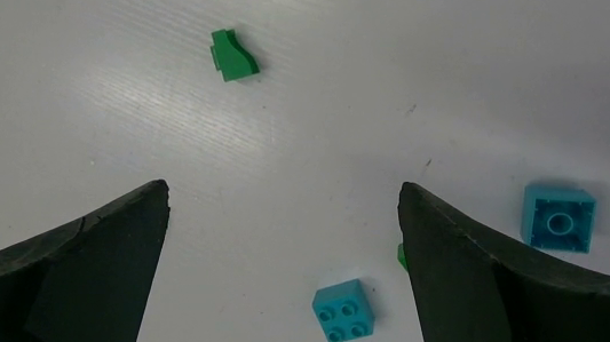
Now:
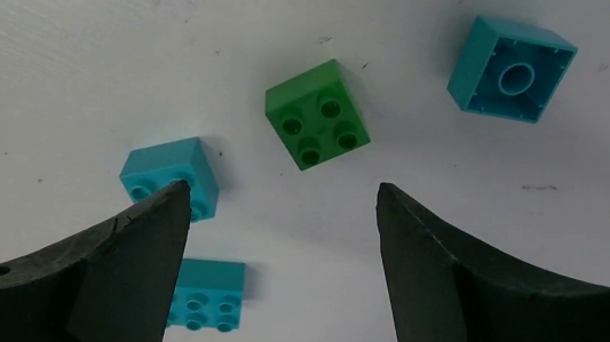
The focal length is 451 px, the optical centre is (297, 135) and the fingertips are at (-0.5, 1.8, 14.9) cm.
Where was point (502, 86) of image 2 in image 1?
[551, 228]
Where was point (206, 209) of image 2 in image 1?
[367, 330]
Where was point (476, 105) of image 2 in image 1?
[537, 243]
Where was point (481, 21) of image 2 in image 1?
[529, 188]
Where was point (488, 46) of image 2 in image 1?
[532, 203]
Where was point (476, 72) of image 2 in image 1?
[530, 219]
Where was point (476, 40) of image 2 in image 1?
[527, 199]
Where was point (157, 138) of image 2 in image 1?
[332, 281]
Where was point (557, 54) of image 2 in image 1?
[583, 205]
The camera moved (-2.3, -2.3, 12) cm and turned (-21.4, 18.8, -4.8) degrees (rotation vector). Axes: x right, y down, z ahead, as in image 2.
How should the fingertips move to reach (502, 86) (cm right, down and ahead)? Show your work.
In image 1: (551, 228)
Lens distortion: small
Without the rotation = (551, 228) rotated by (21.4, -18.8, 4.8) degrees = (378, 68)
Shift in x = 378 − 502 = -124 px
Pixels from centre = 378 − 297 = 81 px
Depth = (focal length × move right − pixels from centre × move ahead) ÷ shift = (451 × (-2.3) − 81 × 12) ÷ (-124) = (-1037.3 − 972) ÷ (-124) = -2009.3 ÷ (-124) = 16.2 cm
Right of the camera = (x − centre x) × depth ÷ focal length = (502 − 297) × 16.2 ÷ 451 = 7.4 cm
Down from the camera = (y − centre y) × depth ÷ focal length = (86 − 135) × 16.2 ÷ 451 = -1.8 cm
Offset = (right, down, depth) − fingertips = (7.4, -1.8, 16.2) − (-0.5, 1.8, 14.9) = (7.9, -3.6, 1.3) cm
Between the fingers? no
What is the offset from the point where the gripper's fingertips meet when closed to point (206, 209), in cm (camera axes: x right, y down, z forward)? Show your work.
In image 1: (367, 330)
Lens distortion: small
Without the rotation = (367, 330) rotated by (21.4, -18.8, 4.8) degrees = (208, 149)
Shift in y = 149 − 209 = -60 px
Pixels from centre = 149 − 135 = 14 px
Depth = (focal length × move down − pixels from centre × move ahead) ÷ shift = (451 × (-2.3) − 14 × 12) ÷ (-60) = (-1037.3 − 168) ÷ (-60) = -1205.3 ÷ (-60) = 20.1 cm
Right of the camera = (x − centre x) × depth ÷ focal length = (206 − 297) × 20.1 ÷ 451 = -4.1 cm
Down from the camera = (y − centre y) × depth ÷ focal length = (209 − 135) × 20.1 ÷ 451 = 3.3 cm
Offset = (right, down, depth) − fingertips = (-4.1, 3.3, 20.1) − (-0.5, 1.8, 14.9) = (-3.6, 1.5, 5.2) cm
Between the fingers? no
